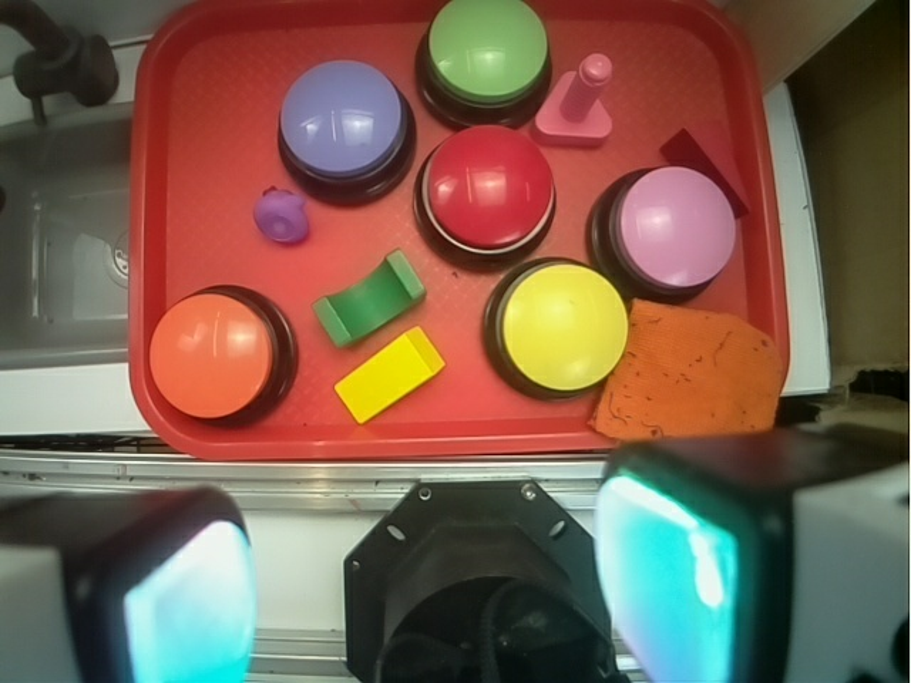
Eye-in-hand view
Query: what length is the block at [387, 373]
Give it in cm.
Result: 6.4 centimeters
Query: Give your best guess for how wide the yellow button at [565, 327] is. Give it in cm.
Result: 7.0 centimeters
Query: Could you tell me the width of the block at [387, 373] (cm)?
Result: 2.9 centimeters
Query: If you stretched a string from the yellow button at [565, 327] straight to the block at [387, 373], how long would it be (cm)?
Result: 10.4 centimeters
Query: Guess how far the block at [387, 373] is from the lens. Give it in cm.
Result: 27.5 centimeters
